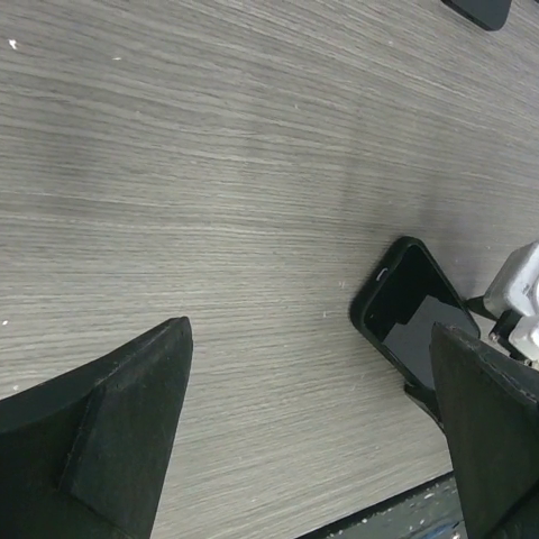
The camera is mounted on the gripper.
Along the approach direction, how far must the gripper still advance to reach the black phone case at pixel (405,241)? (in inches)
Roughly 5.8 in
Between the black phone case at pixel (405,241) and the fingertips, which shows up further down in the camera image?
The fingertips
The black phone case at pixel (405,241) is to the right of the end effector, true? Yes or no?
Yes
